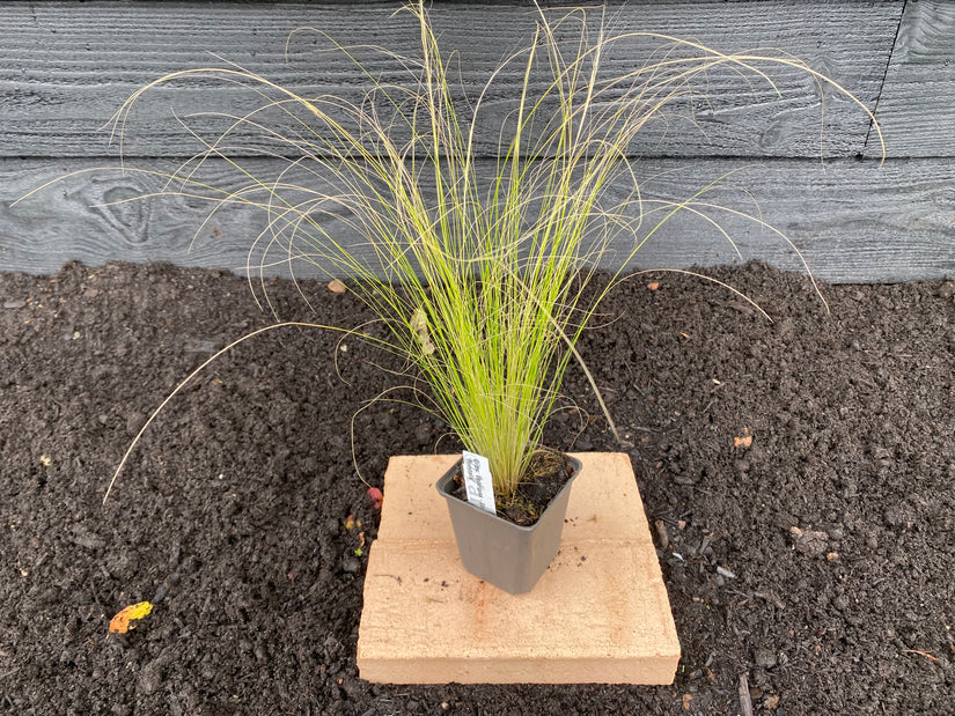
How wide is the grey plastic plant pot located at (506, 538), for grasping purposes? 8.2 cm
What's the range from the camera to the grey plastic plant pot located at (506, 538)? 58.4 cm
